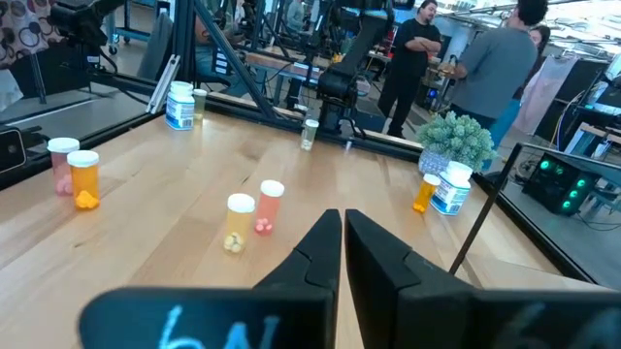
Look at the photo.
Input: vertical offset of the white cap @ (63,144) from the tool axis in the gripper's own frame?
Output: Down 2.8 centimeters.
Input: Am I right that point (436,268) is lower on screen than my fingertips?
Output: Yes.
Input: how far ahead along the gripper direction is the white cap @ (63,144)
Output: Around 21.9 centimeters.
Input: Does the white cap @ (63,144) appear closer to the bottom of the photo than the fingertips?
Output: No.
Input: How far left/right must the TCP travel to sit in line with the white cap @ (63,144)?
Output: Left 27.0 centimeters.
